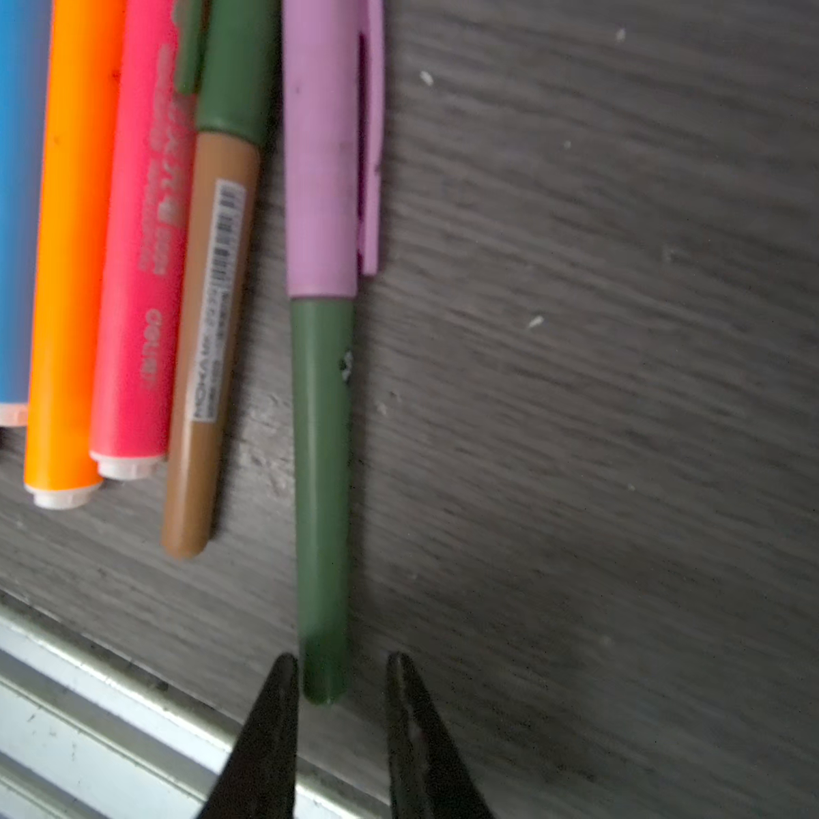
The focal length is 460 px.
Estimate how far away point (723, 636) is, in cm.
8.5
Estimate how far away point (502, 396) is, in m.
0.087
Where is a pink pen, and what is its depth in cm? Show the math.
Pixel: (153, 121)
Opposite edges: (107, 236), (186, 243)
Size in pixels = √((186 - 107)² + (243 - 236)²) = 79 px
Physical size ≈ 1.4 cm
Distance from the camera = focal length × physical size / size in pixels = 460 × 1.4 / 79 = 8.2 cm
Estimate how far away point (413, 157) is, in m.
0.084
